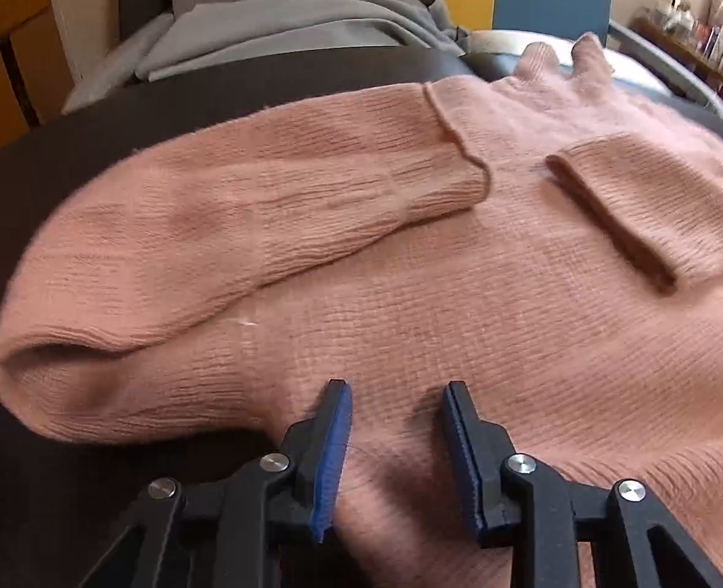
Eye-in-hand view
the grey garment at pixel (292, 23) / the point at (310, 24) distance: 0.030 metres
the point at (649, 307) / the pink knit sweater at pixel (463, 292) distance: 0.085 metres
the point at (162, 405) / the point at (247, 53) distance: 0.566 metres
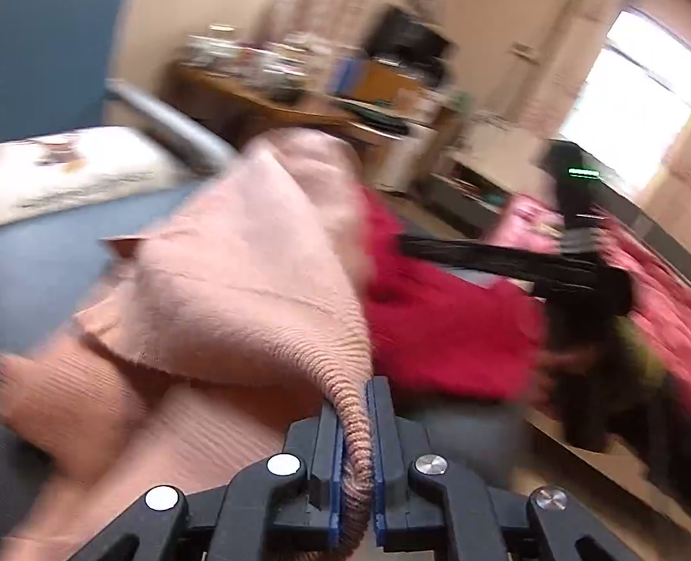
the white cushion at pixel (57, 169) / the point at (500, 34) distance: 2.955 metres
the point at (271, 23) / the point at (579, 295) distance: 1.614 metres
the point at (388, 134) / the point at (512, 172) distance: 1.226 metres
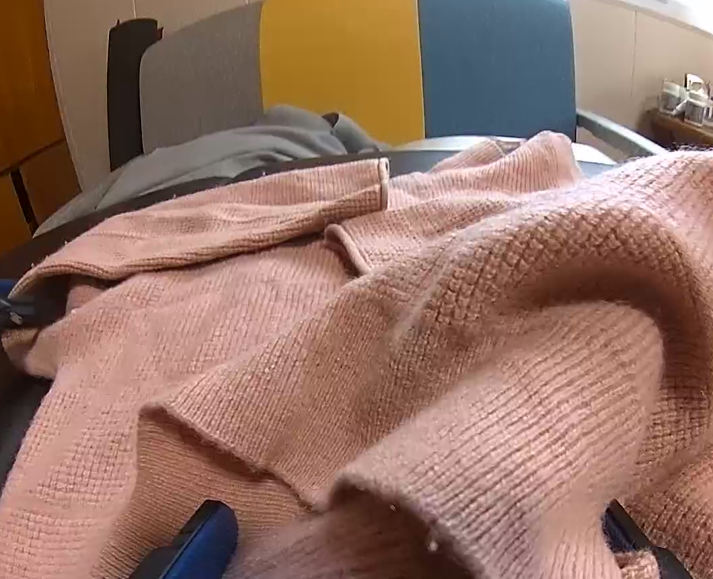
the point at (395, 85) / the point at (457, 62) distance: 0.160 metres
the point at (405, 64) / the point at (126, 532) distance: 1.039 metres
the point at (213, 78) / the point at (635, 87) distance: 1.282 metres
